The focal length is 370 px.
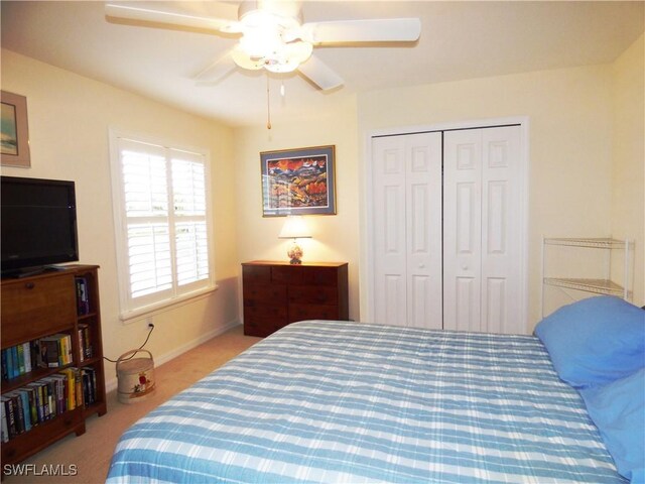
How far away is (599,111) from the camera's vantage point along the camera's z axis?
2807mm

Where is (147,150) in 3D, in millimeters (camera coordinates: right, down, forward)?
(-1585, -827, 3328)

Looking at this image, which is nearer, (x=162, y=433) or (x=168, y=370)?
(x=162, y=433)

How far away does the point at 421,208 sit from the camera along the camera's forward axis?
10.7 feet

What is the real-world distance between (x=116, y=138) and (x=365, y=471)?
311 centimetres

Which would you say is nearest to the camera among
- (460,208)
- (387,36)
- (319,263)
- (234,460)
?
(234,460)

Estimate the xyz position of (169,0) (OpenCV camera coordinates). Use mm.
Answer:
(-763, -1207, 1836)

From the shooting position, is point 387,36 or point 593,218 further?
point 593,218

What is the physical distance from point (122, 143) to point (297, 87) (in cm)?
156

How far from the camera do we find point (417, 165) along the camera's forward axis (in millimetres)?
3258

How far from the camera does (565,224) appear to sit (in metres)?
2.94

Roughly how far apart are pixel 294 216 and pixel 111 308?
2.07 m

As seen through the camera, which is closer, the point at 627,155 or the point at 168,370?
the point at 627,155

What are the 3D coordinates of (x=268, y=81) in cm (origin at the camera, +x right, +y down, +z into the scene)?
(-44, -130, 297)

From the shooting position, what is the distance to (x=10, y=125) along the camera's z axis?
7.55 feet

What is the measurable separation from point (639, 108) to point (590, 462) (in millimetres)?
2357

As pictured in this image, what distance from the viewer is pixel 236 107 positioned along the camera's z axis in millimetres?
3650

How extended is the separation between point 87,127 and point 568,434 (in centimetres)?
343

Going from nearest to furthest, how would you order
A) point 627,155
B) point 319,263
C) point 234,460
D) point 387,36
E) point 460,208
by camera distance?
1. point 234,460
2. point 387,36
3. point 627,155
4. point 460,208
5. point 319,263

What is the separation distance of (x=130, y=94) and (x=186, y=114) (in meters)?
0.68

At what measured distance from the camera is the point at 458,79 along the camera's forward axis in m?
3.03

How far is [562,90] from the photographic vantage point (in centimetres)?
287

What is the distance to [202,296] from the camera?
4.06 m
